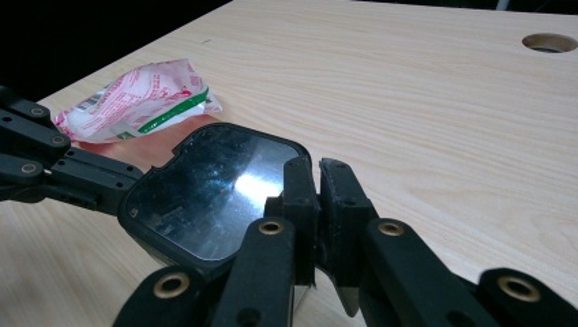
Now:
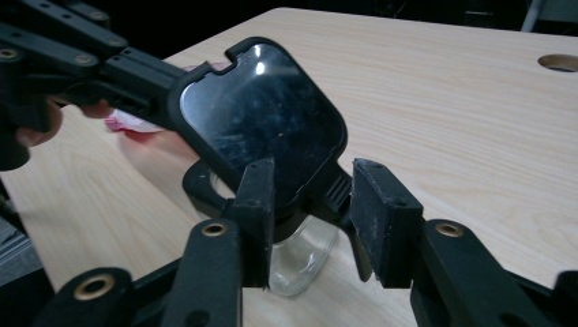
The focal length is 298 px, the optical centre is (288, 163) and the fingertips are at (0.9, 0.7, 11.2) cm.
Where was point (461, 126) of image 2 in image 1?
[448, 117]
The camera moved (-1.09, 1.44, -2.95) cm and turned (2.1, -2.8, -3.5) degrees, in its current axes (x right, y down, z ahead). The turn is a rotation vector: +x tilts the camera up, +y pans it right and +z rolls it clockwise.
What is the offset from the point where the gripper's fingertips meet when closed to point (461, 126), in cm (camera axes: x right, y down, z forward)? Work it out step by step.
Match in image 1: (448, 117)
Lens distortion: small, but there's too little parallax to triangulate reliably
Depth ≈ 29.3 cm
Right of the camera ≈ 17.2 cm
Down from the camera ≈ -3.7 cm
Offset = (right, down, depth) − fingertips = (17.2, -3.7, 29.3) − (0.9, 0.7, 11.2) = (16.3, -4.4, 18.1) cm
Is that point where the fingertips would close? no
